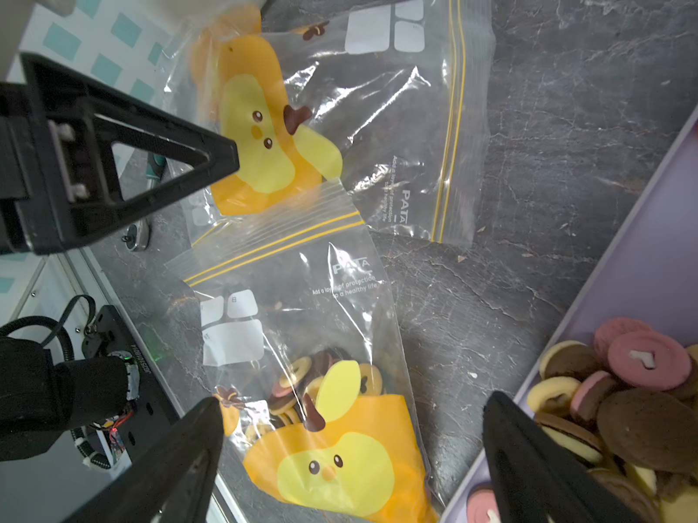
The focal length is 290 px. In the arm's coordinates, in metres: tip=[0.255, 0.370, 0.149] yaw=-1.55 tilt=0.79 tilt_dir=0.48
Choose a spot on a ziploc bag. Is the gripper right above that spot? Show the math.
Ziploc bag: pixel (299, 429)
Where the gripper would land: (425, 368)
Gap right in the image ~ -0.069 m
Gap up in the image ~ -0.031 m
Image right, in the arm's axes = (cos(yaw), sin(yaw)) = (cos(-1.55), sin(-1.55)) = (0.021, -1.000)
Image up, in the arm's axes = (-sin(yaw), cos(yaw)) = (1.000, 0.021)
Move = gap right * image right + gap up * image up = -0.069 * (0.021, -1.000) + (-0.031) * (1.000, 0.021) = (-0.032, 0.068) m
Goal = tip + move = (0.255, 0.370) + (-0.032, 0.068) = (0.223, 0.438) m
Distance to move = sqrt((-0.032)**2 + 0.068**2) = 0.075 m
Lined up (within 0.02 m)? 0.075 >= 0.02, so no
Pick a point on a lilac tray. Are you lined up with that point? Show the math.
Lilac tray: pixel (691, 242)
Where the gripper would land: (425, 368)
Gap right in the image ~ 0.154 m
Gap up in the image ~ 0.072 m
Image right, in the arm's axes = (cos(yaw), sin(yaw)) = (cos(-1.55), sin(-1.55)) = (0.021, -1.000)
Image up, in the arm's axes = (-sin(yaw), cos(yaw)) = (1.000, 0.021)
Move = gap right * image right + gap up * image up = 0.154 * (0.021, -1.000) + 0.072 * (1.000, 0.021) = (0.075, -0.152) m
Goal = tip + move = (0.255, 0.370) + (0.075, -0.152) = (0.330, 0.218) m
Distance to move = sqrt(0.075**2 + (-0.152)**2) = 0.169 m
Lined up (within 0.02 m)? 0.169 >= 0.02, so no
